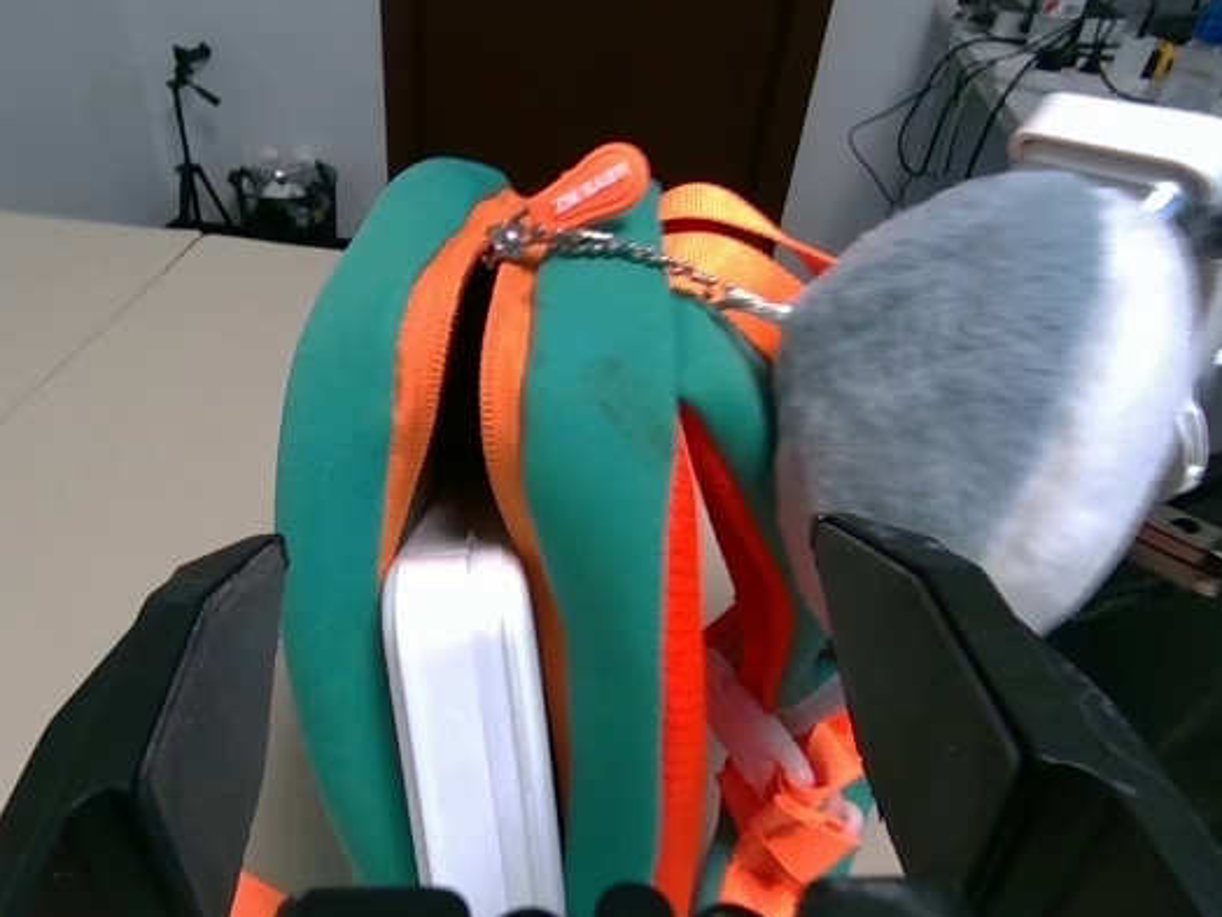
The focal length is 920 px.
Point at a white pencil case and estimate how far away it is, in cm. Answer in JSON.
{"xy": [472, 703], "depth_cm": 16.6}
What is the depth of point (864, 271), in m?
0.161
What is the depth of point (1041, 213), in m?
0.143
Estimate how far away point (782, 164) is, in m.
2.128
